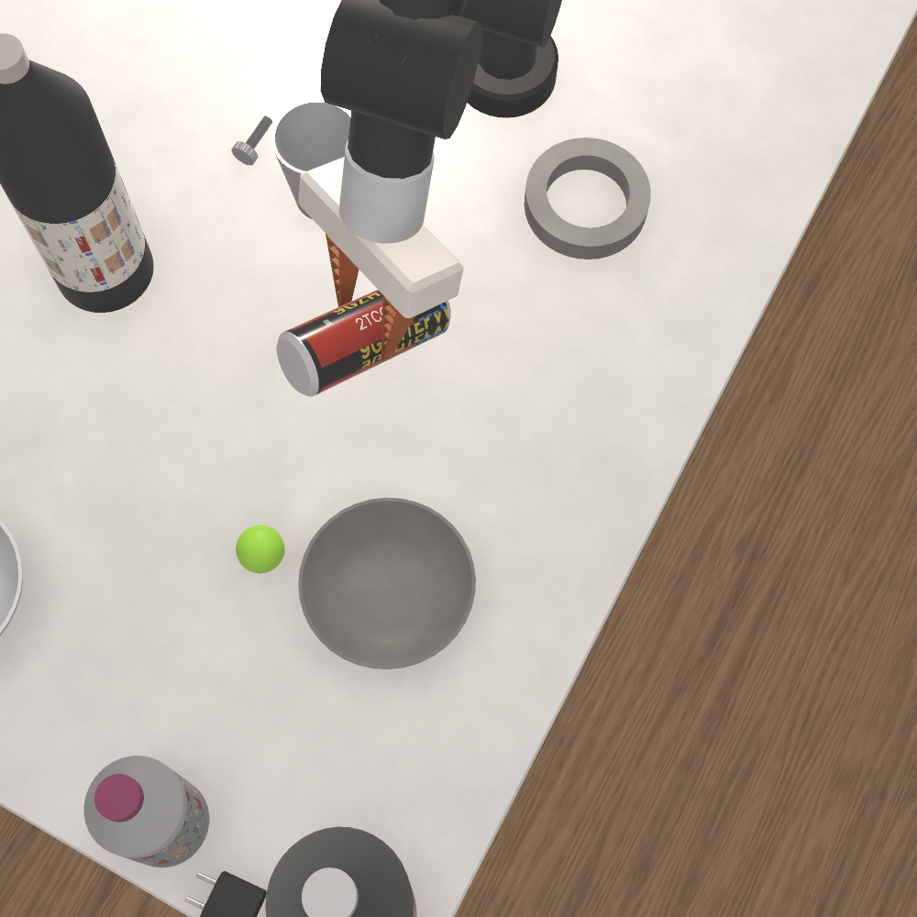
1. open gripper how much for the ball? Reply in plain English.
The real width of the ball is roughly 4 cm.
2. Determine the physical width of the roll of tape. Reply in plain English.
The roll of tape has a width of 11 cm.
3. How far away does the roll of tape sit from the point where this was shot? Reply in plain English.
Measured from the camera, the roll of tape is 125 cm away.
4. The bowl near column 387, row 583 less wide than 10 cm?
No.
